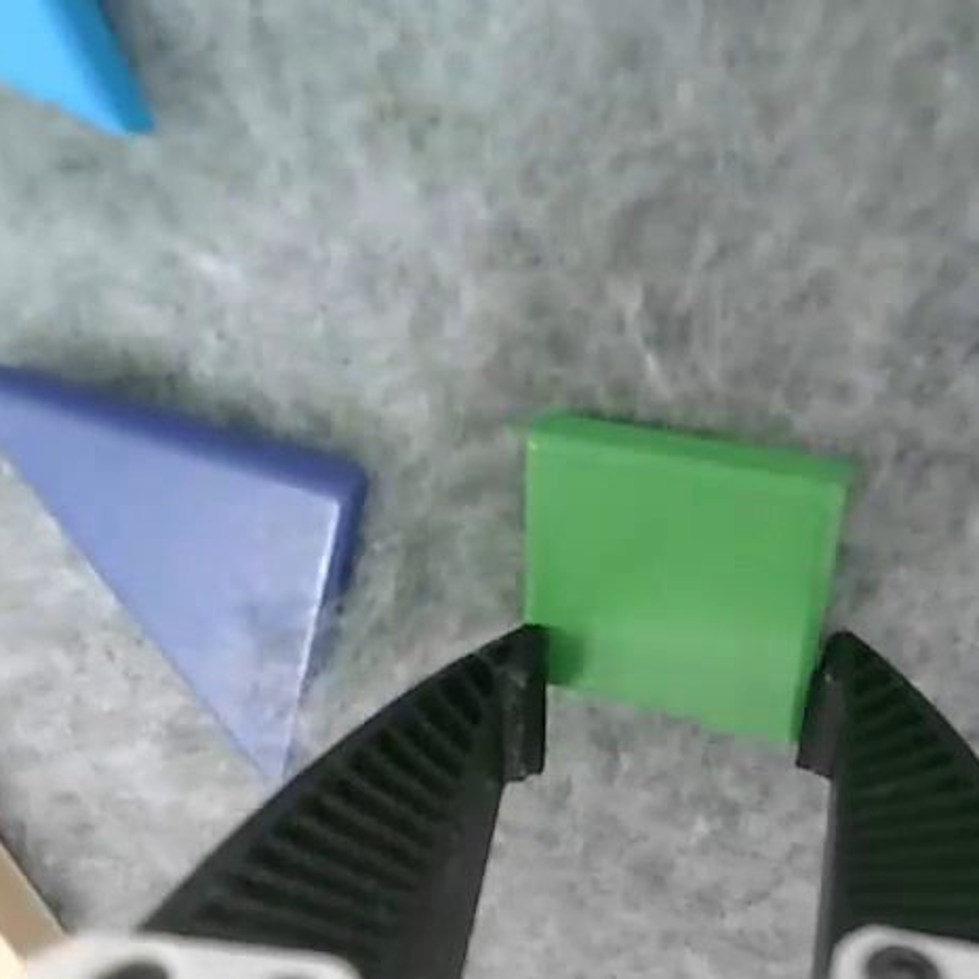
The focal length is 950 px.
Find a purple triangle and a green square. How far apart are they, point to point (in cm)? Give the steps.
Purple triangle: at (188, 546), depth: about 11.4 cm
Green square: at (685, 573), depth: about 10.7 cm
Gap in the image plane: about 5.8 cm
Depth gap = 11.4 - 10.7 = 0.7 cm
Total distance = sqrt(gap in the image plane^2 + depth gap^2) = sqrt(5.8^2 + 0.7^2) = 5.8 cm
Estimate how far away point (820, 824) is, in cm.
13.5
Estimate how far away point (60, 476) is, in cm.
11.1
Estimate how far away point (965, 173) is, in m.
0.099
